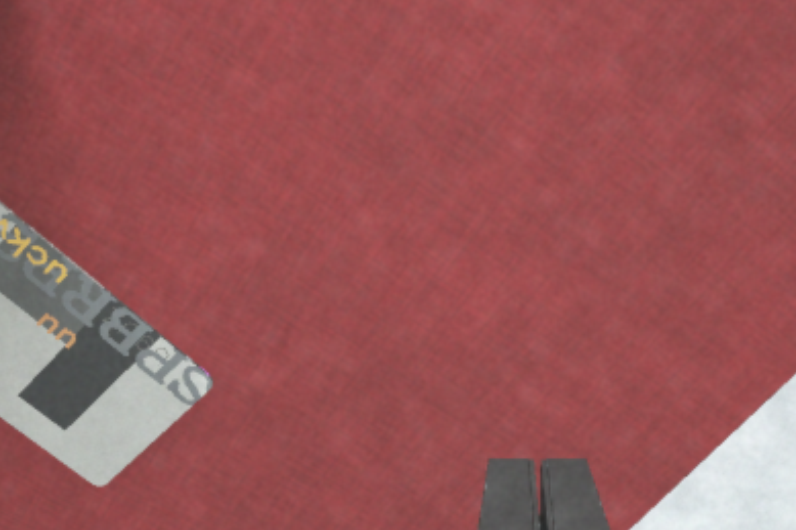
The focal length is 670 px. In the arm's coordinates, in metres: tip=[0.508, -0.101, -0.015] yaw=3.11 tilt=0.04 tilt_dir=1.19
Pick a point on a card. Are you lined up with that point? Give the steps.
Card: at (58, 344)
Spot straight below the gripper: (522, 269)
Offset right in the picture ~ -0.120 m
Offset up in the picture ~ -0.021 m
Picture right, in the arm's axes = (cos(yaw), sin(yaw)) = (cos(3.11), sin(3.11)) = (-1.000, 0.032)
Picture up, in the arm's axes = (-sin(yaw), cos(yaw)) = (-0.032, -1.000)
Move = offset right * picture right + offset up * picture up = -0.120 * (-1.000, 0.032) + (-0.021) * (-0.032, -1.000) = (0.121, 0.017) m
New position = tip + move = (0.508, -0.101) + (0.121, 0.017) = (0.629, -0.084) m
Distance to move = sqrt(0.121**2 + 0.017**2) = 0.122 m
Lined up (within 0.02 m)? 0.122 >= 0.02, so no
